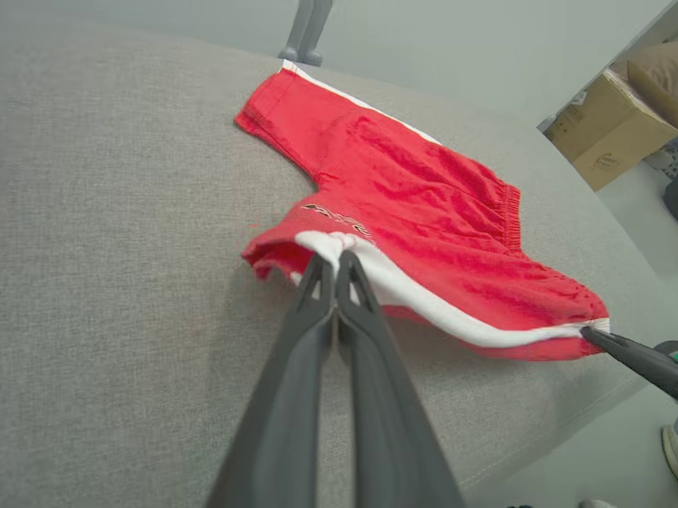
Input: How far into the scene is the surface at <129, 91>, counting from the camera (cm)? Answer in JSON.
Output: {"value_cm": 25.7}
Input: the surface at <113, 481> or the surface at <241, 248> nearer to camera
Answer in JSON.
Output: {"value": "surface at <113, 481>"}
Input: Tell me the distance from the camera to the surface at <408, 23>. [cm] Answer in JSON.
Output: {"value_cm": 68.8}
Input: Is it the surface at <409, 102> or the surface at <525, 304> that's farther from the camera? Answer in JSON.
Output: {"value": "surface at <409, 102>"}
